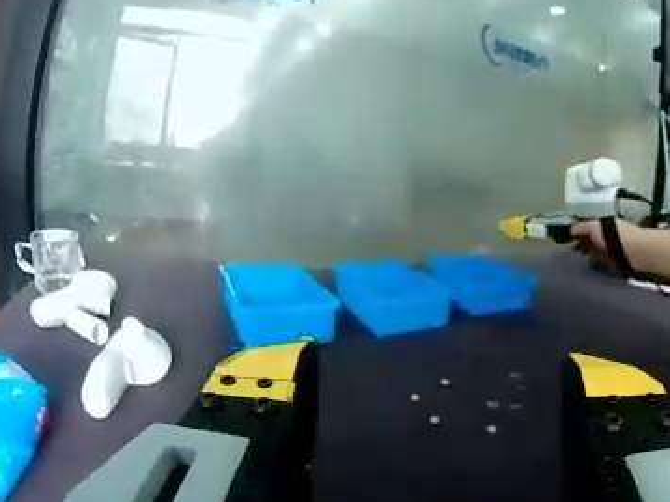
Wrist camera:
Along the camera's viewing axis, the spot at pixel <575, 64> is 893 mm out.
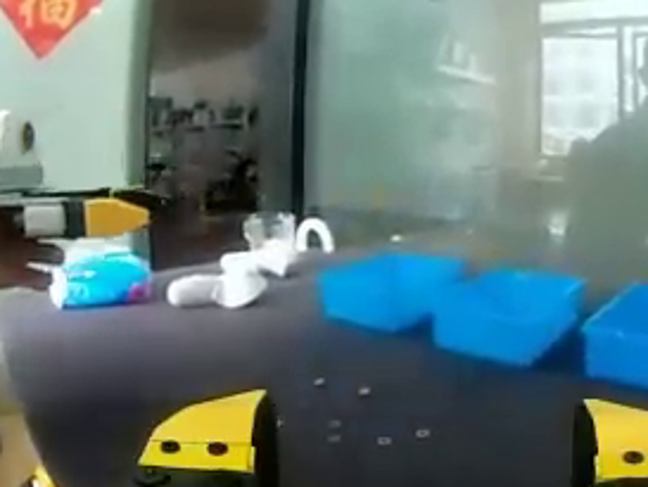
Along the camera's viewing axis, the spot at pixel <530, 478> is 272 mm out.
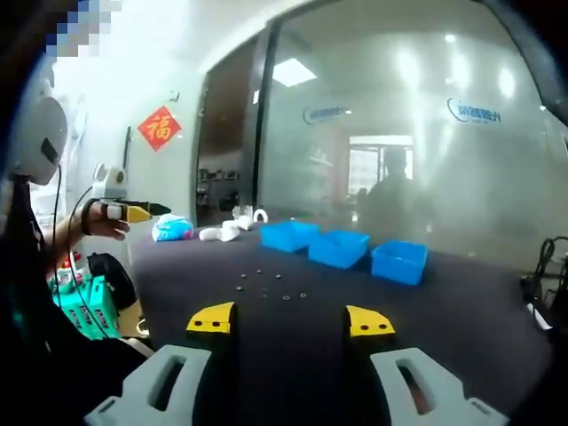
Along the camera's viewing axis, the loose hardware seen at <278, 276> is 350 mm out.
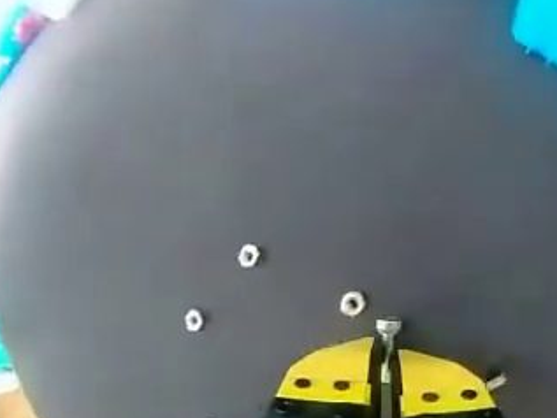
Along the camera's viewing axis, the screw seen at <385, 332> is 119 mm out.
